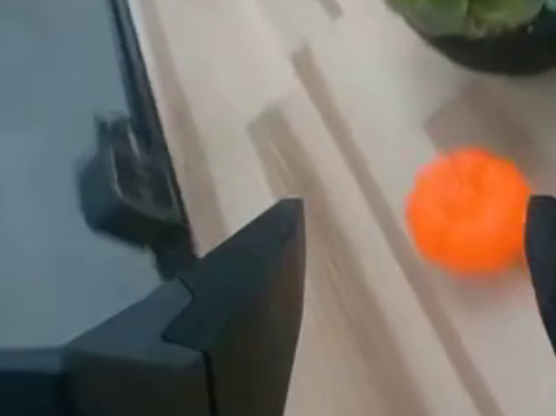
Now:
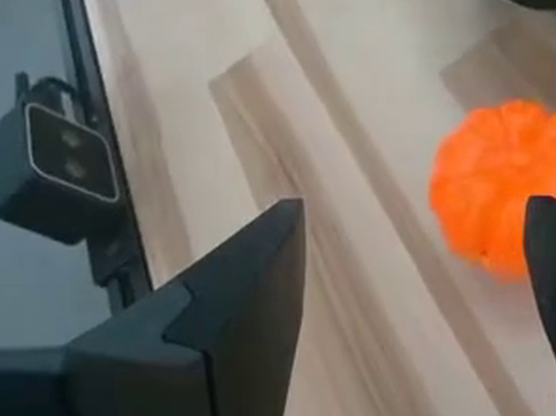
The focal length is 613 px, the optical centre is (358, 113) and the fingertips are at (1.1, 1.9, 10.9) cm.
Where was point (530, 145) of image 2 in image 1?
[475, 183]
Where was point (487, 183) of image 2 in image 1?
[449, 208]
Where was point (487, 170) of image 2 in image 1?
[449, 198]
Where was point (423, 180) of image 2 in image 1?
[410, 204]
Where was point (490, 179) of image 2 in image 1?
[451, 206]
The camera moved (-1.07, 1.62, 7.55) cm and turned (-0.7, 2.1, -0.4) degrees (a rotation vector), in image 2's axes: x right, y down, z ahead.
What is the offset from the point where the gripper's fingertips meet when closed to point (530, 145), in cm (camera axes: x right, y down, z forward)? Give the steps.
Same point in image 1: (475, 183)
Lens distortion: small
Without the rotation = (475, 183) rotated by (0.7, -2.1, 0.4) degrees = (451, 176)
Parallax in x = 451 - 530 = -79 px
Pixels from centre = 451 - 358 = 93 px
Depth = (focal length * move right - pixels from centre * move ahead) / parallax = (613 * (-1.07) - 93 * 7.55) / (-79) = (-655.91 - 702.15) / (-79) = -1358.06 / (-79) = 17.2 cm
Right of the camera = (x - centre x) * depth / focal length = (530 - 358) * 17.2 / 613 = 4.8 cm
Down from the camera = (y - centre y) * depth / focal length = (145 - 113) * 17.2 / 613 = 0.9 cm
From the fingertips = (right, down, depth) - fingertips = (4.8, 0.9, 17.2) - (1.1, 1.9, 10.9) = (3.7, -1.0, 6.3) cm
Would closing now pinch that exact spot? no
